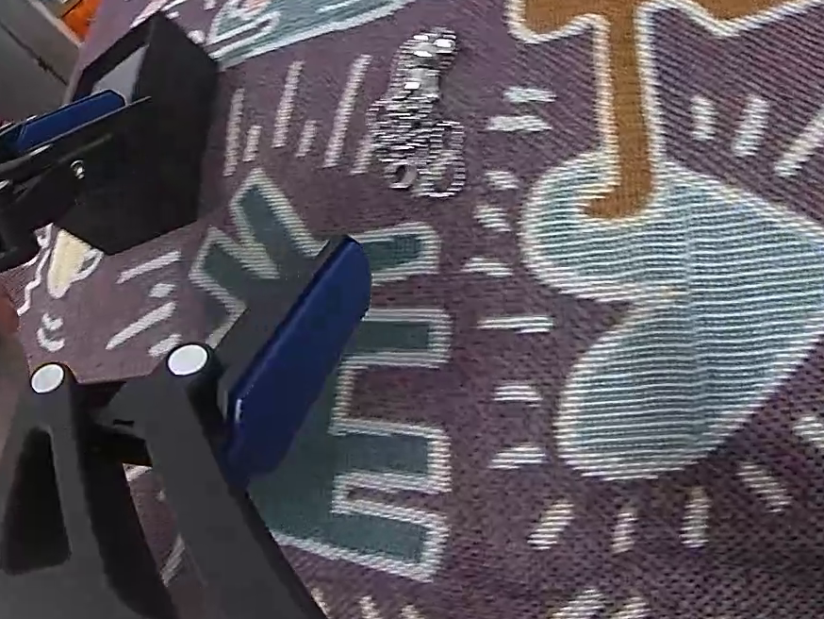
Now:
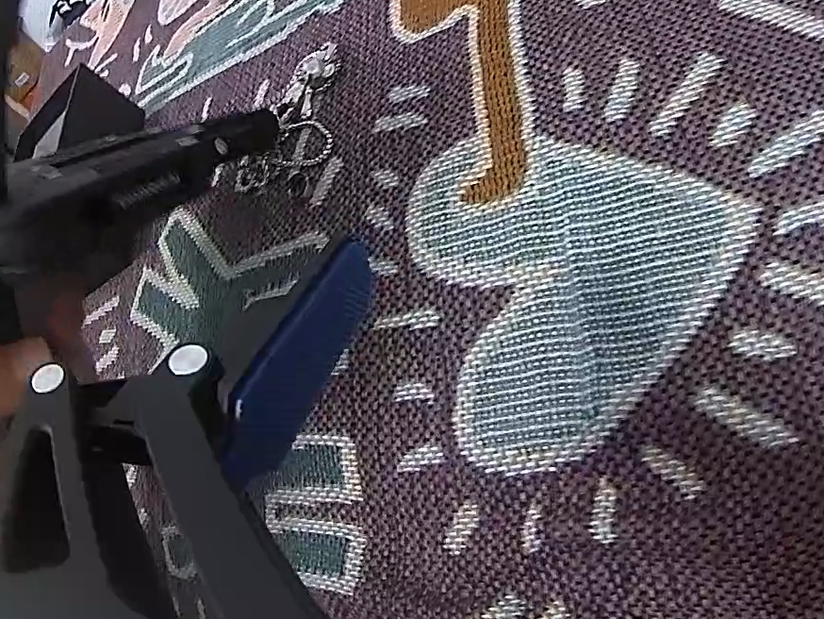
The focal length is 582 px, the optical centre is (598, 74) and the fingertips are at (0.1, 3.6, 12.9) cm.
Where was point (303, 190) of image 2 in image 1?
[407, 178]
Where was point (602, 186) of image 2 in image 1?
[726, 218]
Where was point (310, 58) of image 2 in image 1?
[418, 40]
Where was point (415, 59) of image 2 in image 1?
[537, 62]
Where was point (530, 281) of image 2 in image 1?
[649, 300]
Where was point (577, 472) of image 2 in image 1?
[675, 481]
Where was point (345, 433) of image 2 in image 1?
[438, 426]
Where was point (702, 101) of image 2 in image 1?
out of view
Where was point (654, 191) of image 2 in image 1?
[775, 229]
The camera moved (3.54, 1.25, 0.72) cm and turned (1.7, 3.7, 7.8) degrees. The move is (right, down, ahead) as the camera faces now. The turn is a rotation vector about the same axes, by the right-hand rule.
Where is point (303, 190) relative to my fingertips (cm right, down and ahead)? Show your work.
Match in image 1: (407, 178)
Lens distortion: too large to triangulate
Estimated depth ≈ 21.5 cm
Right of the camera ≈ -12.2 cm
Down from the camera ≈ 4.8 cm
From the fingertips = (right, down, depth) - fingertips = (-12.2, 4.8, 21.5) - (0.1, 3.6, 12.9) = (-12.3, 1.2, 8.6) cm
Would the fingertips close on that exact spot? no
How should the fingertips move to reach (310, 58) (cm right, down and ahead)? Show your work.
Match in image 1: (418, 40)
Lens distortion: too large to triangulate
Estimated depth ≈ 24.8 cm
Right of the camera ≈ -13.5 cm
Down from the camera ≈ -0.8 cm
From the fingertips = (right, down, depth) - fingertips = (-13.5, -0.8, 24.8) - (0.1, 3.6, 12.9) = (-13.6, -4.4, 11.9) cm
Would the fingertips close on that exact spot? no
